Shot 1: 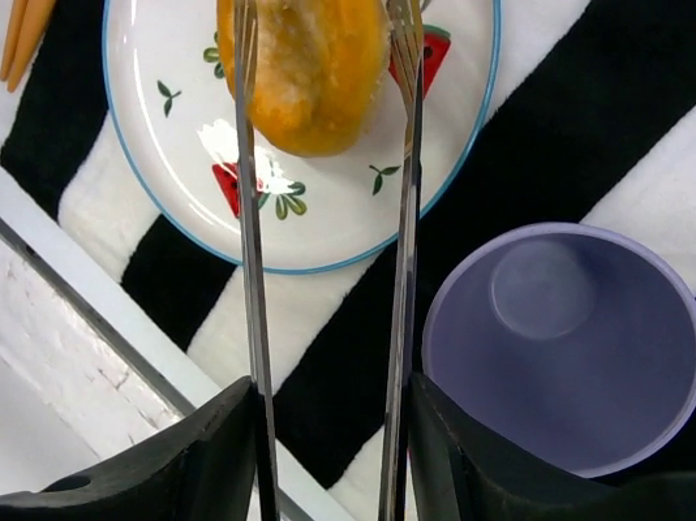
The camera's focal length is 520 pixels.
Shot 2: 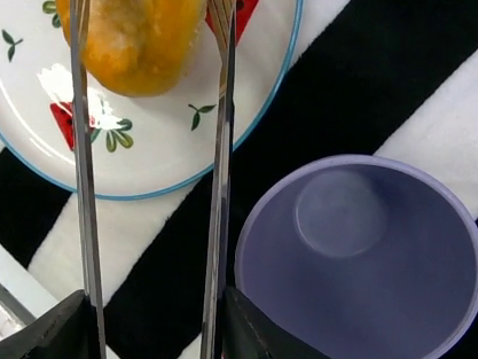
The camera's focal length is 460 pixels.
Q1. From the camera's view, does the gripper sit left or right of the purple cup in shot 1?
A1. Left.

